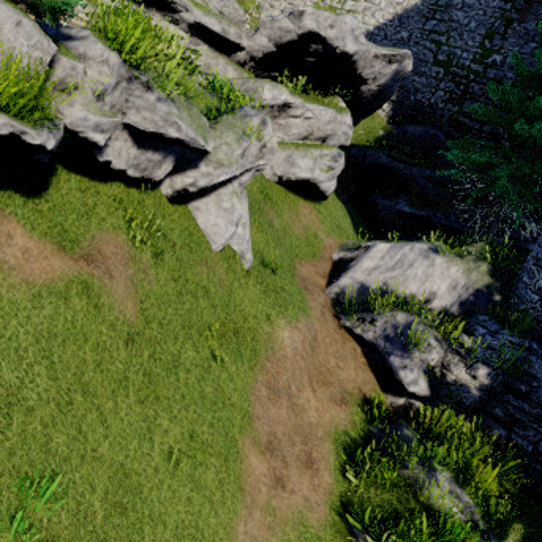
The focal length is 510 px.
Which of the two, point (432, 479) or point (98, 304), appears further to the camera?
point (432, 479)

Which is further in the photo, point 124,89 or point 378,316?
point 378,316

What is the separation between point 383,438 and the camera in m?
10.8

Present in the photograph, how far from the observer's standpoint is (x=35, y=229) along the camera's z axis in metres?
6.88

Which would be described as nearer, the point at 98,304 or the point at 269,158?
the point at 98,304

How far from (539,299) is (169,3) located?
39.7 ft

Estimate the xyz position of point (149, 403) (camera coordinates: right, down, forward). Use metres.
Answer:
(-1.79, 1.89, 7.34)

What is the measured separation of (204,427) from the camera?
793cm

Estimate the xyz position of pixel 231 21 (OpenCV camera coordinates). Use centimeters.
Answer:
(-130, -798, 1552)

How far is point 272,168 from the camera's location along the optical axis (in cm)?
1550

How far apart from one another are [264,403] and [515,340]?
18.1 feet

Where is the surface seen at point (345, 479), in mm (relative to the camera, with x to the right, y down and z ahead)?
(1327, 3837, 9847)

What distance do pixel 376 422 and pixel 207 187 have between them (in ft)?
20.0

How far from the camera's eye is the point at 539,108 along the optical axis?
1708 cm

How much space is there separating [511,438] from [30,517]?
952cm

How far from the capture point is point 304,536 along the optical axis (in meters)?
8.55

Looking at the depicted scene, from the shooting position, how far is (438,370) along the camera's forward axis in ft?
38.6

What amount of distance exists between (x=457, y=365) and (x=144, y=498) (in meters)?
7.52

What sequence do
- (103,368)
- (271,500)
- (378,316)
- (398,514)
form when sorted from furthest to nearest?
1. (378,316)
2. (398,514)
3. (271,500)
4. (103,368)

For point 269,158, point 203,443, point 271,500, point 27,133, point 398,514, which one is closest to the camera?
point 27,133

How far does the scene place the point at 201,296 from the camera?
922cm

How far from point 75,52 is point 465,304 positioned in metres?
9.91

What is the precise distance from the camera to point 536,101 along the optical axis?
1689 centimetres
